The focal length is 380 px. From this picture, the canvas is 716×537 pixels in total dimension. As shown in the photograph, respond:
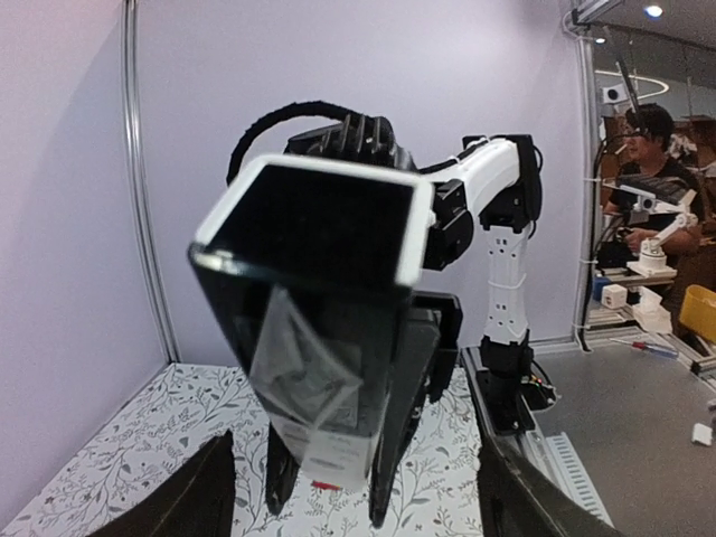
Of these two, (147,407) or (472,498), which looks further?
(147,407)

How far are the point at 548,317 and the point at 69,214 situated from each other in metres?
1.048

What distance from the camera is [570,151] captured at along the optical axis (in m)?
0.709

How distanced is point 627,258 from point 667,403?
34.69 inches

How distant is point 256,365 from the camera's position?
6.3 centimetres

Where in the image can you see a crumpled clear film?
[300, 369]

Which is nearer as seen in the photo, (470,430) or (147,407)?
(470,430)

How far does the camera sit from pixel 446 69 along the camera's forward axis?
69.5cm

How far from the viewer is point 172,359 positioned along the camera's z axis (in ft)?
2.984

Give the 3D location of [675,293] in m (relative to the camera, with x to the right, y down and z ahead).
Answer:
(1.153, 0.107, 1.042)

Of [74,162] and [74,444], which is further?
[74,162]

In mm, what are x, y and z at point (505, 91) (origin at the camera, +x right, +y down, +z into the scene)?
(309, -357, 694)

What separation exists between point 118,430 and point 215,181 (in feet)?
1.849

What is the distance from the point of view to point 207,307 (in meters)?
0.877

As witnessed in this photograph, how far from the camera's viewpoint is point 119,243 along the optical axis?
29.39 inches

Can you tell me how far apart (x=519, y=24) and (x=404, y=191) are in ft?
2.781

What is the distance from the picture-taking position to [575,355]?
2.445 feet

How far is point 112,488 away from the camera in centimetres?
44.7
